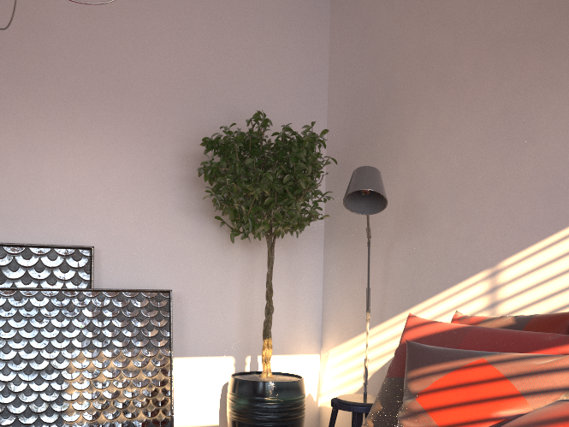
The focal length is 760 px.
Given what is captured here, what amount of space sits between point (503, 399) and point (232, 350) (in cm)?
233

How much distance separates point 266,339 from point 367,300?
0.64m

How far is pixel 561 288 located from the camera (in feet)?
10.3

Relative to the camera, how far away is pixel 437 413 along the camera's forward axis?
8.02ft

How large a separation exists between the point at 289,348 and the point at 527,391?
2.39 metres

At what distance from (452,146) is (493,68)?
0.42 meters

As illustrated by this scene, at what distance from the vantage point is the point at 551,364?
2491mm

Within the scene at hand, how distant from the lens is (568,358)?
8.22ft

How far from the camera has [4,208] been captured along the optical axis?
3.93 meters

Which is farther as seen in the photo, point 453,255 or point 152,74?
point 152,74

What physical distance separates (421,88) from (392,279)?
1021 mm

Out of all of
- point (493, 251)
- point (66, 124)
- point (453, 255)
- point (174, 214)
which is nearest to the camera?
point (493, 251)

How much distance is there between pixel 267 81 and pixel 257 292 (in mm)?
1289

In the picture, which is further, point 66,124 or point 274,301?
point 274,301

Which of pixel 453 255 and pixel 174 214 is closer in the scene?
pixel 453 255

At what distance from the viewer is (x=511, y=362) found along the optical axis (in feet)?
8.37

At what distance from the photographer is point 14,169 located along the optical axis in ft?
13.0

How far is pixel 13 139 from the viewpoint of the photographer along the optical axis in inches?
156

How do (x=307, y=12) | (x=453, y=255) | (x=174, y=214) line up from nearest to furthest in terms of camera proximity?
(x=453, y=255) → (x=174, y=214) → (x=307, y=12)

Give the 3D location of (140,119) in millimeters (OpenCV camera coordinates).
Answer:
(-818, -534, 4313)

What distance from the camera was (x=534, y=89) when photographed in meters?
3.36

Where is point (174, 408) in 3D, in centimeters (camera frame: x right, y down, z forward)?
(-64, 113, 430)

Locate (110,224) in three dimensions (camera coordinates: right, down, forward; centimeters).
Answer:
(-97, 6, 419)
